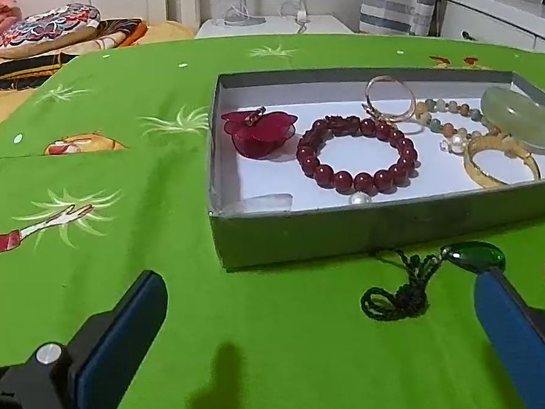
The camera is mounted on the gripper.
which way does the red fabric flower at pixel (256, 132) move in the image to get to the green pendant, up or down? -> Down
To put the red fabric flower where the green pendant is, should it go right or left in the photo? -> Right
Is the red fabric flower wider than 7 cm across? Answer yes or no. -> No
